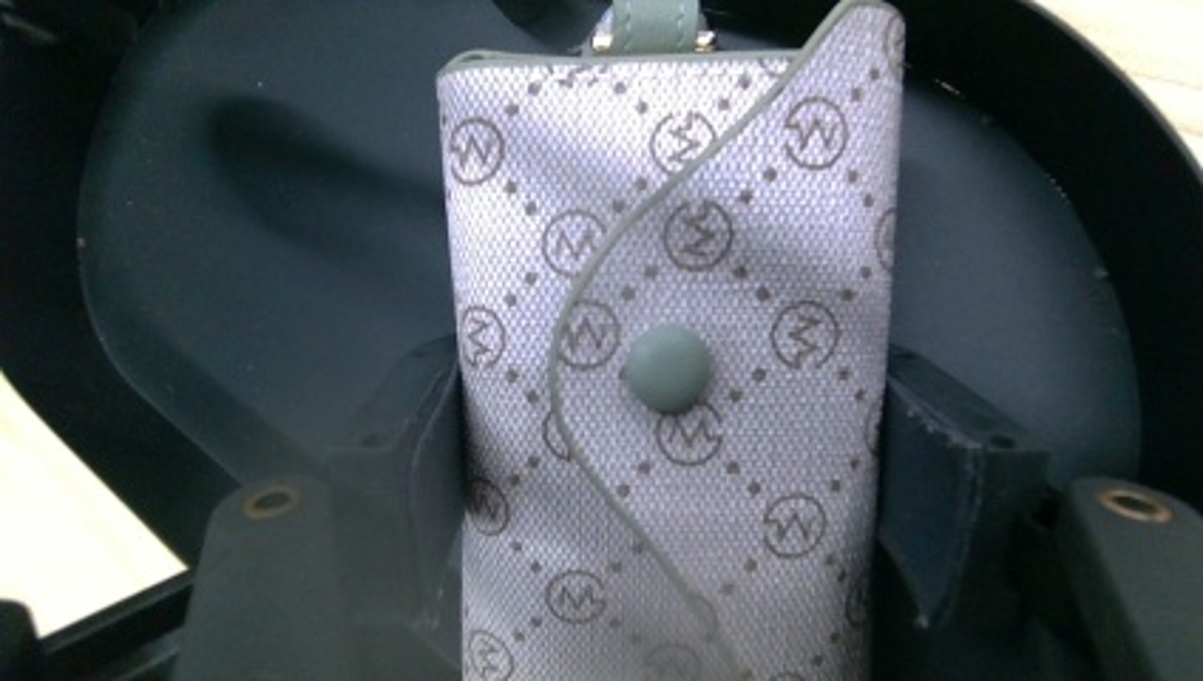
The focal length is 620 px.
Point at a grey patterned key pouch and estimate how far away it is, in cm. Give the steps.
Location: (679, 353)
Opposite edges: (461, 340), (886, 340)
Apparent size = 886 − 461 = 425 px
Actual size ≈ 5.5 cm
Depth = focal length × actual size / apparent size = 620 × 5.5 / 425 = 8.0 cm
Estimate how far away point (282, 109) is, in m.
0.17
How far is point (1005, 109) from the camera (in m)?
0.10
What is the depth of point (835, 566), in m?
0.08
